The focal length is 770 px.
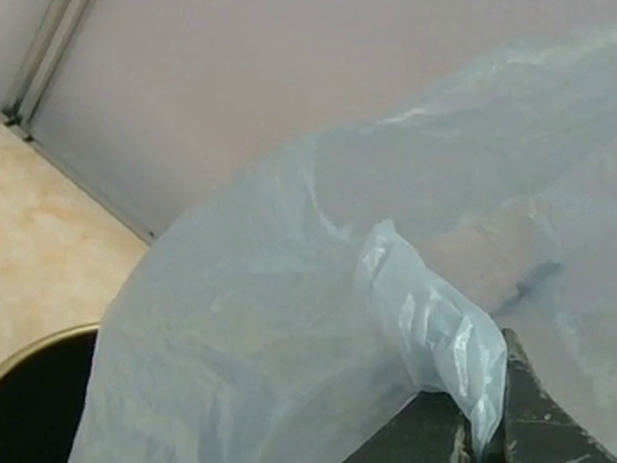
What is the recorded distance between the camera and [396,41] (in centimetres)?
83.4

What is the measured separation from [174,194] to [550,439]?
0.966 metres

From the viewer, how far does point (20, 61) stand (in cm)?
102.3

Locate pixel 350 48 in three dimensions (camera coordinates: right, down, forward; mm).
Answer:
(49, -203, 861)

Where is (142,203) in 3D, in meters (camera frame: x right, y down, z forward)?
(-0.200, -0.036, 1.036)

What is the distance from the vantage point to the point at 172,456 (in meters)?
0.156

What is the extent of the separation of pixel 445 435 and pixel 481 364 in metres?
0.021

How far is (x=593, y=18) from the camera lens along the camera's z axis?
73.5 centimetres

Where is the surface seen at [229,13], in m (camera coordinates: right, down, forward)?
(-0.084, -0.247, 0.909)

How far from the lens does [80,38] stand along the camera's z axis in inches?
39.59

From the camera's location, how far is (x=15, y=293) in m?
0.841

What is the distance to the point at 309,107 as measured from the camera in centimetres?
90.8

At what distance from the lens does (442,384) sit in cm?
10.7

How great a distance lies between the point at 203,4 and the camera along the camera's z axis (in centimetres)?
91.9
